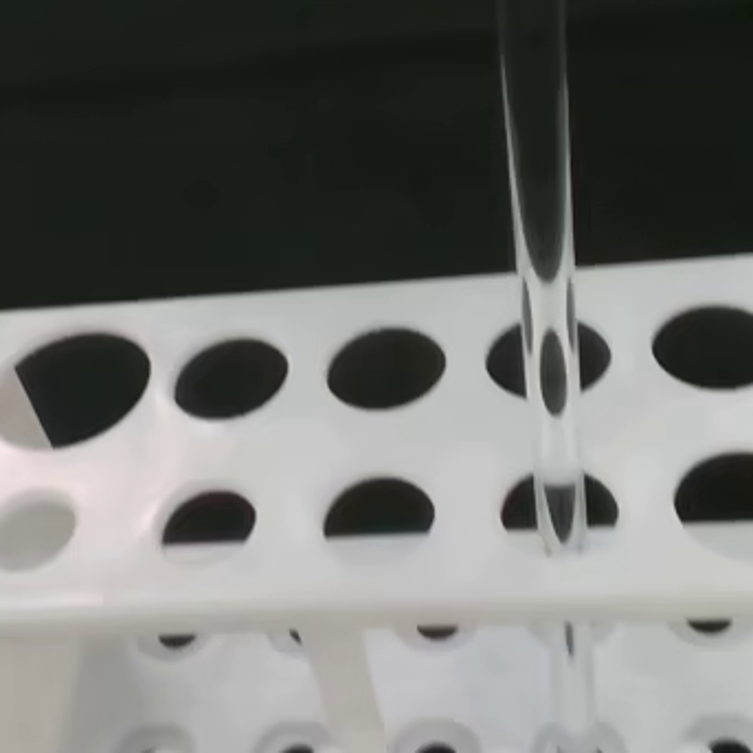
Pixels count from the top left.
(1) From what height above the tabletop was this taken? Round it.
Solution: roughly 0.26 meters
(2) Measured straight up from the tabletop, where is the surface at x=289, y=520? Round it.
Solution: roughly 0.09 meters
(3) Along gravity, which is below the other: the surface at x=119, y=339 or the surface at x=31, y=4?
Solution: the surface at x=31, y=4
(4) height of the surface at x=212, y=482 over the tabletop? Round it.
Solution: roughly 0.09 meters
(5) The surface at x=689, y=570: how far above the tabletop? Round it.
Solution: roughly 0.09 meters
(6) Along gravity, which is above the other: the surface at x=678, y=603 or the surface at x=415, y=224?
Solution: the surface at x=678, y=603
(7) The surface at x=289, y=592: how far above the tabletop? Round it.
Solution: roughly 0.09 meters
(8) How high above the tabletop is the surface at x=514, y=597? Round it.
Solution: roughly 0.09 meters
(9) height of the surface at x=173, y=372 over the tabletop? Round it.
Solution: roughly 0.09 meters
